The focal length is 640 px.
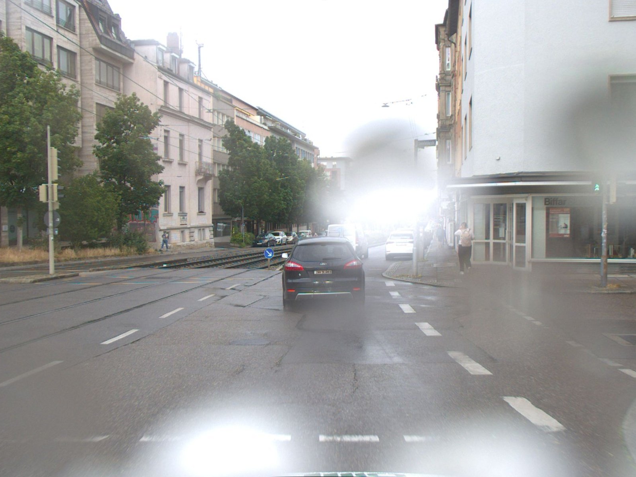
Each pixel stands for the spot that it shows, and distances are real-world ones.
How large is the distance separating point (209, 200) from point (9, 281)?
4206 centimetres

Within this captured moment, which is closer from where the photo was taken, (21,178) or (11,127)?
(11,127)

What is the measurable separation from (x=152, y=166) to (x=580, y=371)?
129 ft

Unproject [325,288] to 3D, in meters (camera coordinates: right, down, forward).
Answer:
(0.14, 0.95, 12.87)

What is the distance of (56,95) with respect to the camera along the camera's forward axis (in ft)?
103

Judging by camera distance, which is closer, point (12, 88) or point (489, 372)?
point (489, 372)

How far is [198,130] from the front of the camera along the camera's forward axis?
193 feet

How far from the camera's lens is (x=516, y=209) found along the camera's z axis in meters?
23.7

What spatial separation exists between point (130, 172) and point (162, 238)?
9.13 meters

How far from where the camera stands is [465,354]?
8.46m

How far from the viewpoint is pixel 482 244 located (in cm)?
2252

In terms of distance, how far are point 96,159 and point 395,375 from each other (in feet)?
142

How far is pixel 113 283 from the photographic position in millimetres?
19458

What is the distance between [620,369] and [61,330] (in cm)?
866

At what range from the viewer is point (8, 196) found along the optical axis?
32.4 metres

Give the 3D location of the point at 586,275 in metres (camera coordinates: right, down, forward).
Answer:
(8.09, 1.06, 19.32)

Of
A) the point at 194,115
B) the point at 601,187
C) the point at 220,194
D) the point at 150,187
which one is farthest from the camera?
the point at 220,194

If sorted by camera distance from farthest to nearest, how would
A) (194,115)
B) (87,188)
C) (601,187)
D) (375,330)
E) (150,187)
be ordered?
(194,115), (150,187), (87,188), (601,187), (375,330)

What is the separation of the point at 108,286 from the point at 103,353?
35.7ft

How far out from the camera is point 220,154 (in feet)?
248

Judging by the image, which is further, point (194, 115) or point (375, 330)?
point (194, 115)

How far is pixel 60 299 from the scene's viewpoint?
49.9 feet

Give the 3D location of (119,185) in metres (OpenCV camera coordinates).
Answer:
(-13.25, -3.36, 42.91)
